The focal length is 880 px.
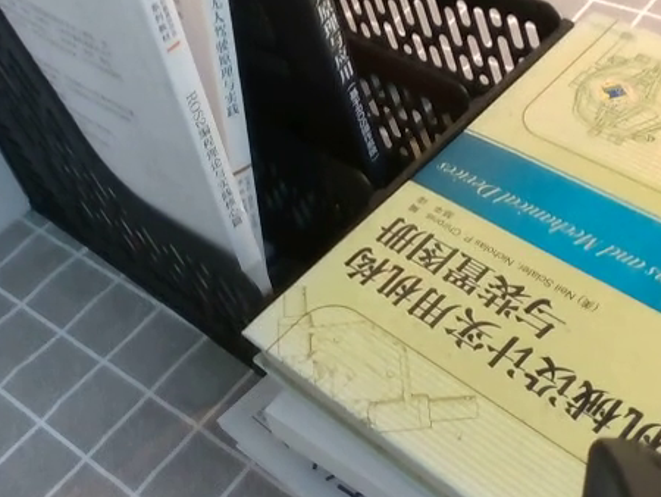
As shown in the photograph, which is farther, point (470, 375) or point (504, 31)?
point (504, 31)

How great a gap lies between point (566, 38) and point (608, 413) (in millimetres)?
233

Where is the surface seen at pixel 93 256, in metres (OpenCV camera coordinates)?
(-0.157, 0.005, 0.585)

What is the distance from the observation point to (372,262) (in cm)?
40.8

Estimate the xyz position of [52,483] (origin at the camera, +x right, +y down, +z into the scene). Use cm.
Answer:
(-15.1, 12.8, 47.6)

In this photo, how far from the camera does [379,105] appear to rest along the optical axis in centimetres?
55.4

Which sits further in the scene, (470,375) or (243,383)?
(243,383)

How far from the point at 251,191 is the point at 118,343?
0.467 feet

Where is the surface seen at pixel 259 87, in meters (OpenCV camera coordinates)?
(-0.040, -0.091, 0.504)

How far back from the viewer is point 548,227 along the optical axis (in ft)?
1.330

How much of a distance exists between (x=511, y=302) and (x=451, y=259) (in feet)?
0.117

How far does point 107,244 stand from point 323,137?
0.522 ft

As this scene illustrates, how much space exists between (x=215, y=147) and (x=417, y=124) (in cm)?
17.6

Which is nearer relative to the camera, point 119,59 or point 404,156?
point 119,59

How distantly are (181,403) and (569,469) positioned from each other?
243mm

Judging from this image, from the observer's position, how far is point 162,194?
1.448 feet

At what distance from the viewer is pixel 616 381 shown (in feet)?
1.143

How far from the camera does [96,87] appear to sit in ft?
1.348

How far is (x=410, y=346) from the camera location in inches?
14.73

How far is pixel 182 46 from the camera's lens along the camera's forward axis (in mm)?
362

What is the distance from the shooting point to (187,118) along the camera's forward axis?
379 millimetres
